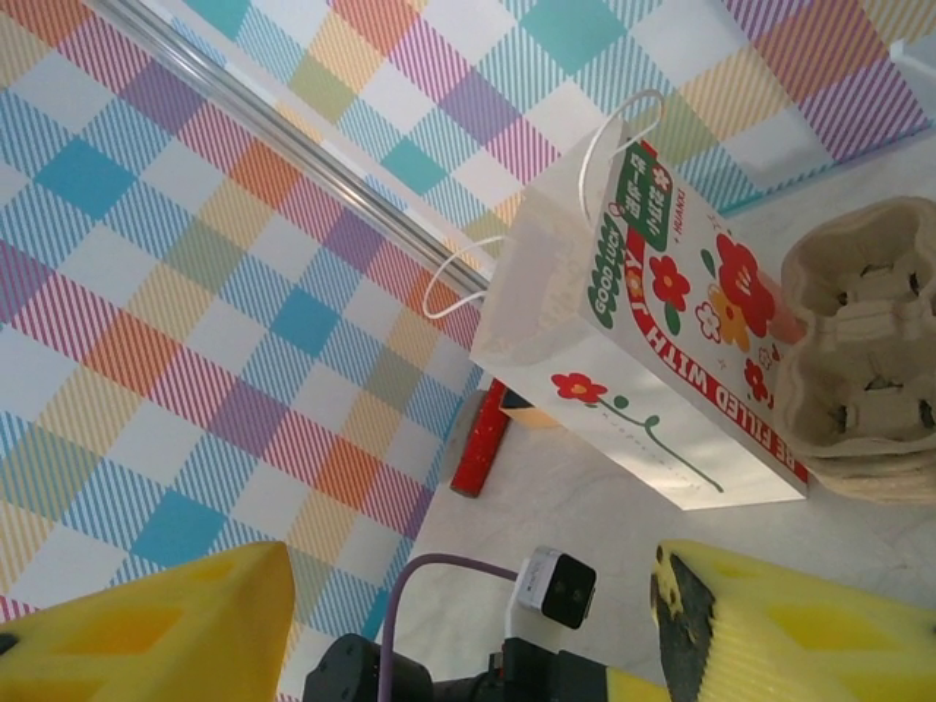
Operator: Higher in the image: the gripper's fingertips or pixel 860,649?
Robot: the gripper's fingertips
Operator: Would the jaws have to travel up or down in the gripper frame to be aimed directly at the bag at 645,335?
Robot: down
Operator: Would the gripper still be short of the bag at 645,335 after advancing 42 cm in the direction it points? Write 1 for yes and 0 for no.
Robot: 0
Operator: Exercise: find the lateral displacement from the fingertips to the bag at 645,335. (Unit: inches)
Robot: right 4.6
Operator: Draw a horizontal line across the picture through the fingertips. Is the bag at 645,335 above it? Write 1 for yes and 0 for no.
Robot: 1
